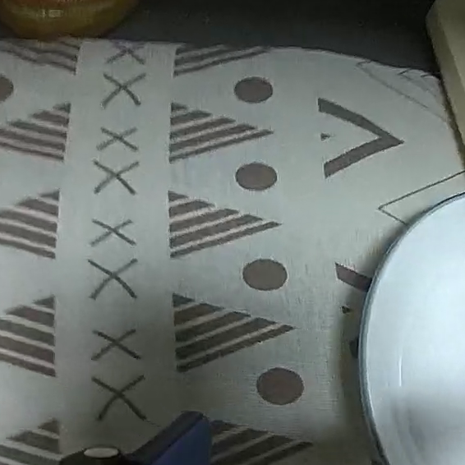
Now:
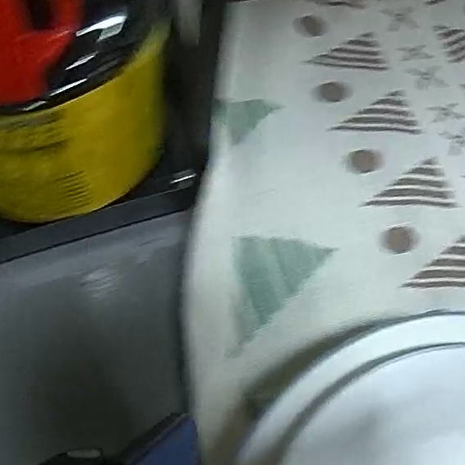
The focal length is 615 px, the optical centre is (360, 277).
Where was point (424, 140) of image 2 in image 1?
[55, 269]
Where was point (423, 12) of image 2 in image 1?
[161, 83]
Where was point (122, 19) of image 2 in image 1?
out of view
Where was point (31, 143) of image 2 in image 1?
out of view
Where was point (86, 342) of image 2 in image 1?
out of view
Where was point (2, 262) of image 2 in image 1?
out of view
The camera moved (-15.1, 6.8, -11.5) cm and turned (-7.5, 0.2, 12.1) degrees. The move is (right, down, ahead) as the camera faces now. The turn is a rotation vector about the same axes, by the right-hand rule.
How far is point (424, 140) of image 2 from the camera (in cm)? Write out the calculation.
Match in image 1: (55, 269)
Lens distortion: too large to triangulate
Depth by eye ~ 32.6 cm
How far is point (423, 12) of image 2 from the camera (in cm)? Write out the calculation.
Match in image 1: (161, 83)
Lens distortion: too large to triangulate
Depth by eye ~ 36.2 cm
